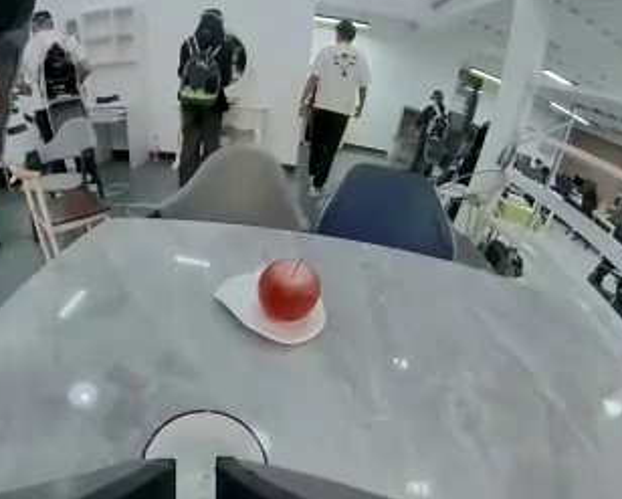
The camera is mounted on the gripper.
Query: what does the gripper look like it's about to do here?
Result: probably pick up the apple
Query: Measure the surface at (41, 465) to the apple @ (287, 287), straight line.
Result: 330 mm
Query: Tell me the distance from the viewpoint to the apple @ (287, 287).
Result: 376 mm
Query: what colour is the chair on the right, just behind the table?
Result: dark blue
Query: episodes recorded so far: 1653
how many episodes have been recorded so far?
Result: 1653 episodes have been recorded so far.
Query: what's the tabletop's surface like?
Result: glossy, with faint marbled streaks
